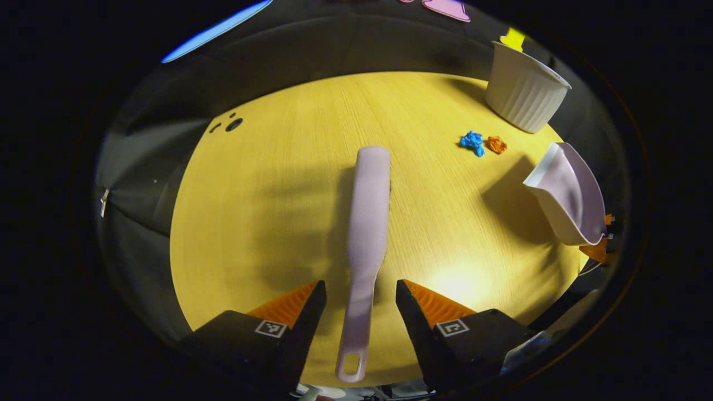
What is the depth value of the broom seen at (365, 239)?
13.4 cm.

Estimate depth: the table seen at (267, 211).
22.4 cm.

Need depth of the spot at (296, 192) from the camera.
23.1 cm.

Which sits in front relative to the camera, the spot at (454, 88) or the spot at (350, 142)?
The spot at (350, 142).

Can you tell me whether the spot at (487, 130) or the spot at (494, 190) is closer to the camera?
The spot at (494, 190).

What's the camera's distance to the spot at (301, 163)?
25.1 cm.

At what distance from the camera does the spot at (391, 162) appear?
23.6 cm.

